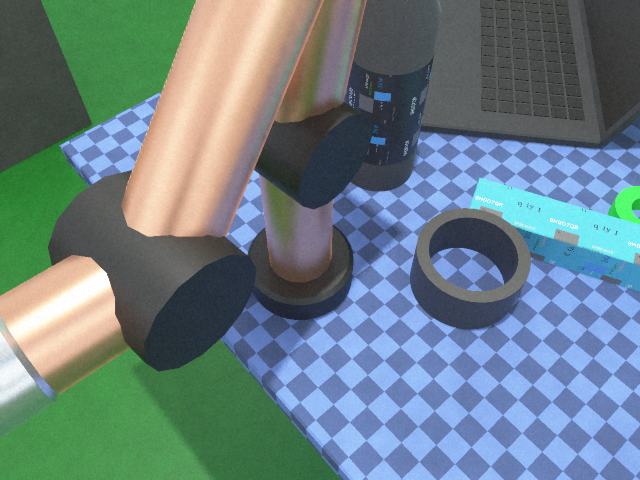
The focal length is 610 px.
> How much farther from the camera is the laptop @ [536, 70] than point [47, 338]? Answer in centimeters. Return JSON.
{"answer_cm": 44.1}
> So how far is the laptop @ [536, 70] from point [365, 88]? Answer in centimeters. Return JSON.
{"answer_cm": 29.5}
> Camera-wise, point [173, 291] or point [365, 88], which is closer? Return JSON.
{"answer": "point [173, 291]"}
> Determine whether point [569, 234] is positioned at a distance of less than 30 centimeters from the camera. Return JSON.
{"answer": false}
